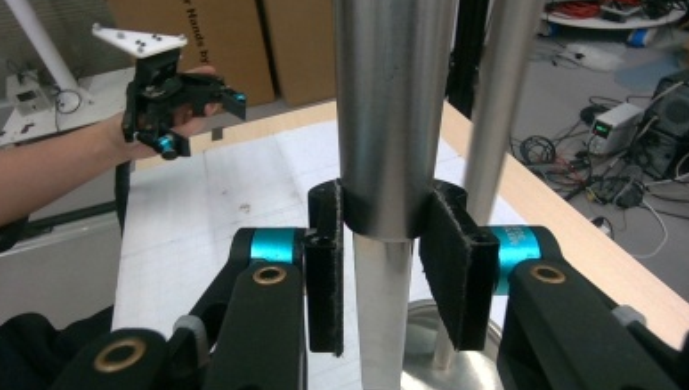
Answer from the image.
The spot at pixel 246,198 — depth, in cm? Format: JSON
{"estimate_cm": 57.3}
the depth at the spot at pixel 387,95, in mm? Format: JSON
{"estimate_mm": 80}
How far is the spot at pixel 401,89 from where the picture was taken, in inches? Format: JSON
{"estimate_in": 3.1}
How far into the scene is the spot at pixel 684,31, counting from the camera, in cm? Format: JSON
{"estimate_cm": 240.2}
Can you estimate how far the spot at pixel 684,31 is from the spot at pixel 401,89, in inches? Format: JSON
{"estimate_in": 129.4}
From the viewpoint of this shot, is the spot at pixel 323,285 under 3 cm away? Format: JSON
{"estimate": false}
